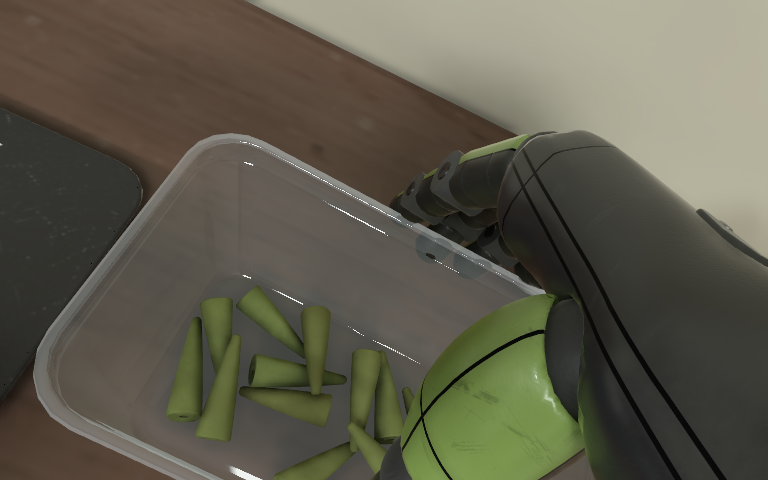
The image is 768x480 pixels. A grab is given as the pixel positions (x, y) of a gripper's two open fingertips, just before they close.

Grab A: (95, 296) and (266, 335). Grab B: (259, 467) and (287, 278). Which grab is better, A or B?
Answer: B

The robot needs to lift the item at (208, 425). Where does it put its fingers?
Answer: [[161, 335], [347, 412]]

